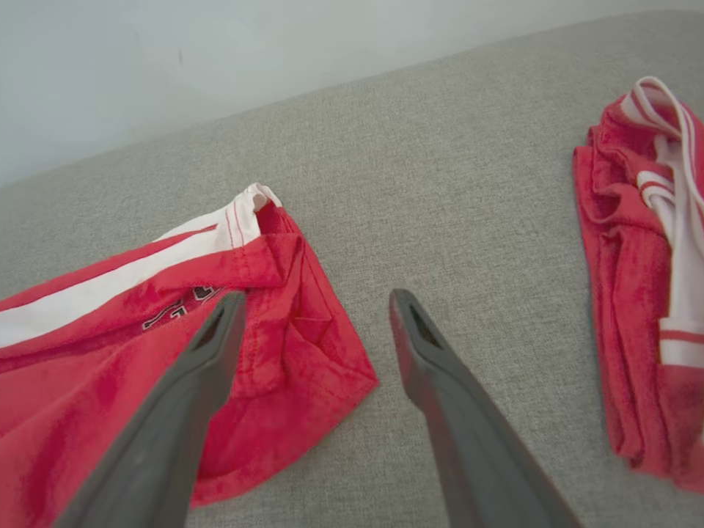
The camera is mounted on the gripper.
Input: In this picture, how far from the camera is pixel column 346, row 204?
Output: Approximately 8 inches.
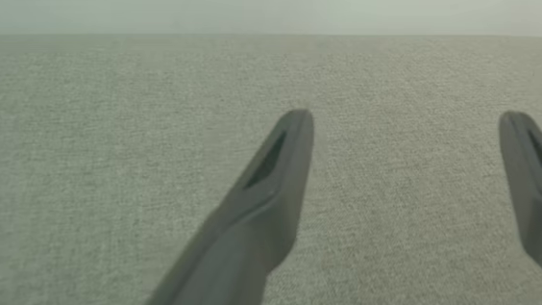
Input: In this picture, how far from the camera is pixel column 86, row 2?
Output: Approximately 18 inches.
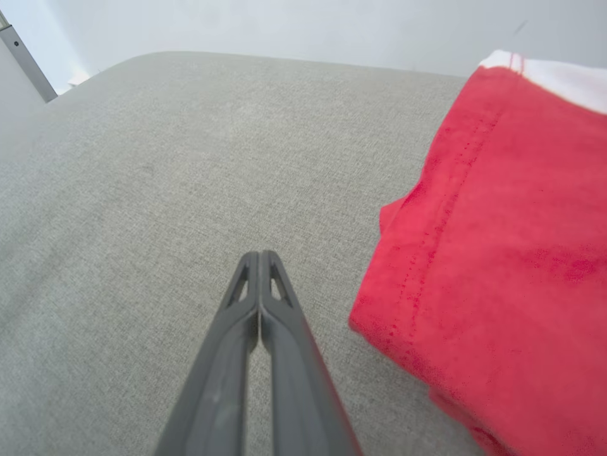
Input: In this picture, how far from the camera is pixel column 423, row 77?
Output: Approximately 12 inches.
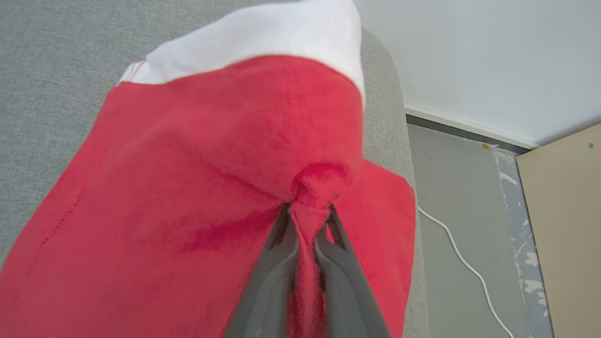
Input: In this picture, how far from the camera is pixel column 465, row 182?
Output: Approximately 33 inches.
